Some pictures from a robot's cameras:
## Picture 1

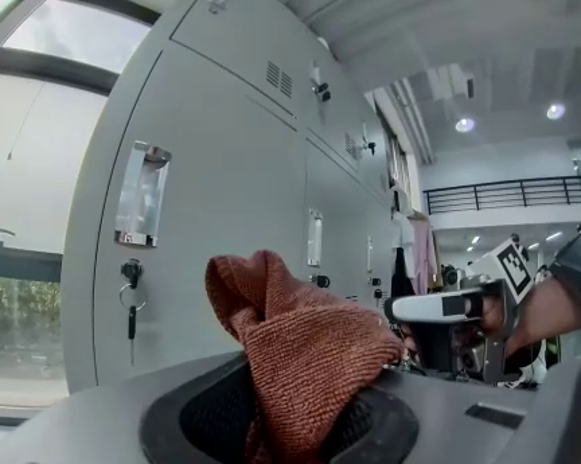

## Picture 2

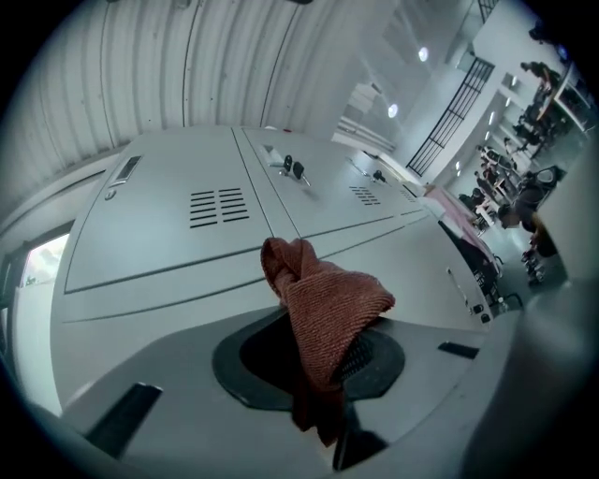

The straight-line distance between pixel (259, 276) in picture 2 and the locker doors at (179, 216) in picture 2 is 0.115 meters.
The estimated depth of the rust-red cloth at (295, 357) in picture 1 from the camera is 0.074 meters.
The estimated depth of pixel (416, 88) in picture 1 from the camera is 3.363 meters.
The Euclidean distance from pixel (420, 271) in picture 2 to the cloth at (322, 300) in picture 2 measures 0.247 meters.
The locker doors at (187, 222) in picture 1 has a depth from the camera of 0.188 meters.
